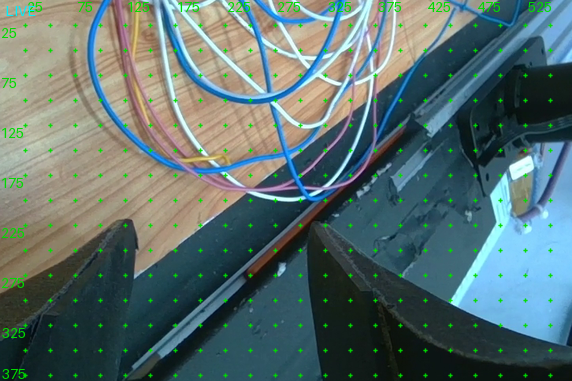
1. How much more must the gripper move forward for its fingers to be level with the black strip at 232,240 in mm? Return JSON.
{"estimate_mm": 37}
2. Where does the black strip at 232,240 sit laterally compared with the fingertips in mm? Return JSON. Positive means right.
{"right_mm": 5}
